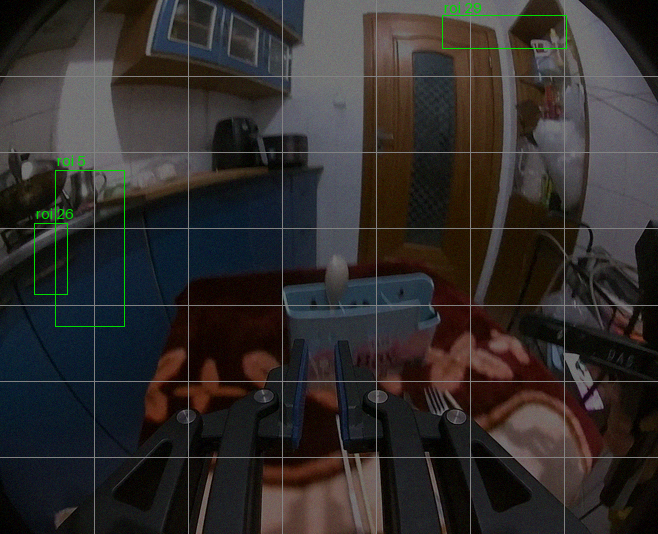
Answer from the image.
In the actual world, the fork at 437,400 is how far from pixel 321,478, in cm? 16.3 centimetres
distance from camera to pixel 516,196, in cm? 101.8 centimetres
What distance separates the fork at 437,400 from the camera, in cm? 26.1 centimetres
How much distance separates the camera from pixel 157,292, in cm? 59.6 centimetres
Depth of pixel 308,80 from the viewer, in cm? 125.9 centimetres
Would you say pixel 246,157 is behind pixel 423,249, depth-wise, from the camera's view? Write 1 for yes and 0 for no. 0
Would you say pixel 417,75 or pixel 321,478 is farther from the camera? pixel 417,75
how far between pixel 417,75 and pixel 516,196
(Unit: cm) 89.8 centimetres
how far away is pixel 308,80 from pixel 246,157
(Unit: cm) 76.8 centimetres
